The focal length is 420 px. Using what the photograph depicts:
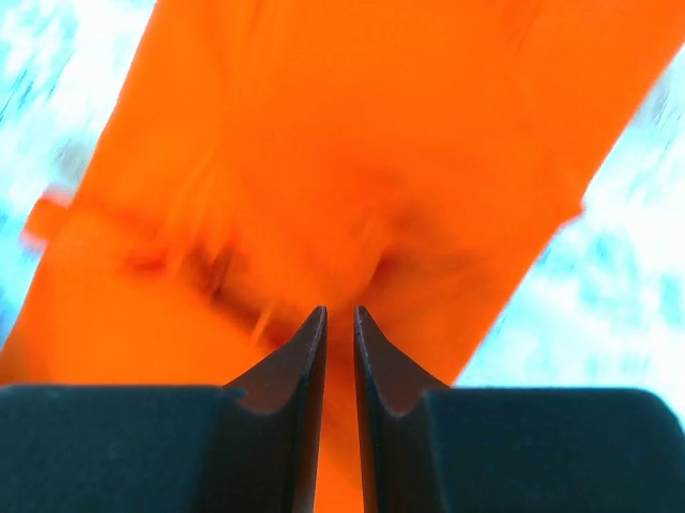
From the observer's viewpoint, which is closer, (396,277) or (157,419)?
(157,419)

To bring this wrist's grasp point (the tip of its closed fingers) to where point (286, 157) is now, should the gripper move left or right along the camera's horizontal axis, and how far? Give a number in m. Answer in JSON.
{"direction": "left", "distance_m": 0.027}

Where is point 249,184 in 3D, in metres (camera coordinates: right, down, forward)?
(-0.048, -0.040, 0.216)

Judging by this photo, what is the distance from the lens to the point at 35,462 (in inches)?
1.20

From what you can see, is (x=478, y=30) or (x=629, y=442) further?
(x=478, y=30)

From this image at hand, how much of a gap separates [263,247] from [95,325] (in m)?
0.113

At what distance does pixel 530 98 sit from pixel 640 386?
14.1 centimetres

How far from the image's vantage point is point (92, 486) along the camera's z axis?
0.029 meters

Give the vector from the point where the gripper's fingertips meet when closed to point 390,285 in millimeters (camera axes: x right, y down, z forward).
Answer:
(24, -7, 55)

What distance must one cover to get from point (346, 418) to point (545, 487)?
0.634 ft

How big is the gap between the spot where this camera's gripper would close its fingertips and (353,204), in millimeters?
74

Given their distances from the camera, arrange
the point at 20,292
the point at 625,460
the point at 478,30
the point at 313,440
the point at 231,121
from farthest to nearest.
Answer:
the point at 20,292 > the point at 231,121 > the point at 478,30 > the point at 313,440 > the point at 625,460

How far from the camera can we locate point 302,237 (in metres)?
0.212

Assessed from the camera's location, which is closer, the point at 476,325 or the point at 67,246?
the point at 476,325

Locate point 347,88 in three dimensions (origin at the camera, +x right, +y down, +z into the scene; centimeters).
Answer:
(0.2, -8.2, 20.0)

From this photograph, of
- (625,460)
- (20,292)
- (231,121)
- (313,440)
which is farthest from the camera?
(20,292)

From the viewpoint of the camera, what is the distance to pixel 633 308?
0.190 metres

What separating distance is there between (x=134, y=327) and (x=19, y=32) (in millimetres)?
182

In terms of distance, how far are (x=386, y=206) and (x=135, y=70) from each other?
15.7 centimetres

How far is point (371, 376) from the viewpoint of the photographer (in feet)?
0.279

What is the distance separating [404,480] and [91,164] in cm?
24.5

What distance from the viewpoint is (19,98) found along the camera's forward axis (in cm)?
24.3

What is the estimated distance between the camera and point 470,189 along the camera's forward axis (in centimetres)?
19.2

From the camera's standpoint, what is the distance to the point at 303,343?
106mm

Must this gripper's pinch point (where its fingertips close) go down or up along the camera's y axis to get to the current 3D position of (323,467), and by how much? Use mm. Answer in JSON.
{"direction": "down", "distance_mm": 84}

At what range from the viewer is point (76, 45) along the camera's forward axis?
233 millimetres

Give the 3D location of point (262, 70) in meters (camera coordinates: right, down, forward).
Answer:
(-0.040, -0.095, 0.207)
